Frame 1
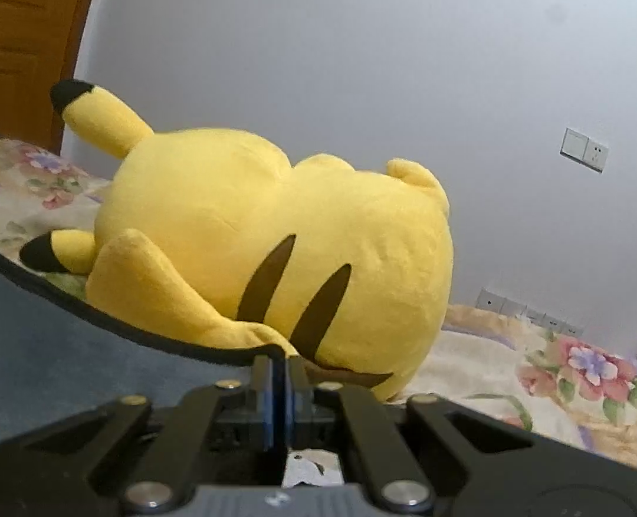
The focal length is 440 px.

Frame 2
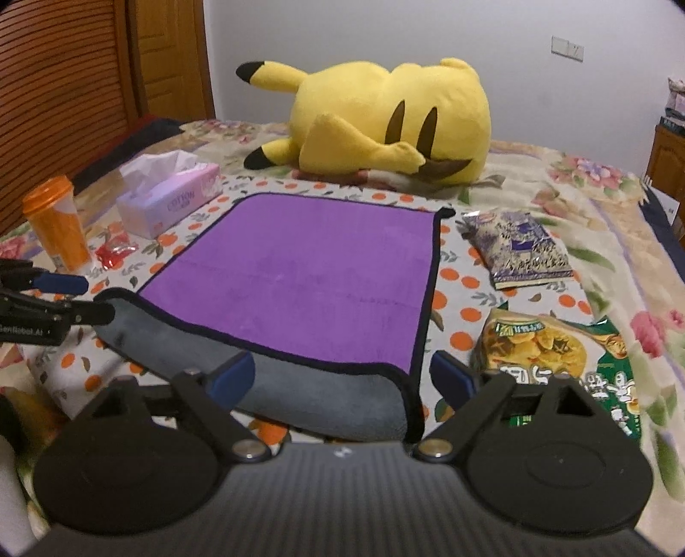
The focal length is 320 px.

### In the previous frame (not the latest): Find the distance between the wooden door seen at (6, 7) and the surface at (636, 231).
Approx. 2366 mm

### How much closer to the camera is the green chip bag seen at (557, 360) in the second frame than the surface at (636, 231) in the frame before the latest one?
1052 mm

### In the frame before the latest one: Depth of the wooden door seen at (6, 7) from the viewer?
Approx. 1067 mm

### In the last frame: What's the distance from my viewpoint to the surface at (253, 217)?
Approx. 415 mm

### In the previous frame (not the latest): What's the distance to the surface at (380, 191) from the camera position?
Approx. 408 mm

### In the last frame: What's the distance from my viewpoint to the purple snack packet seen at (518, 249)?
Approx. 313 mm

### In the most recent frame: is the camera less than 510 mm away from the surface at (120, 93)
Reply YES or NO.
NO

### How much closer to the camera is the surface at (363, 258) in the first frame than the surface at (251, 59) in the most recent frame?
1079 mm

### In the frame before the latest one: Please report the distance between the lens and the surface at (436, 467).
Approx. 71 mm

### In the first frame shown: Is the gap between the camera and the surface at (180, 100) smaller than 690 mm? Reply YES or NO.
NO

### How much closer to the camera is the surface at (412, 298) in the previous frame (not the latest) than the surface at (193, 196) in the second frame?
69 mm

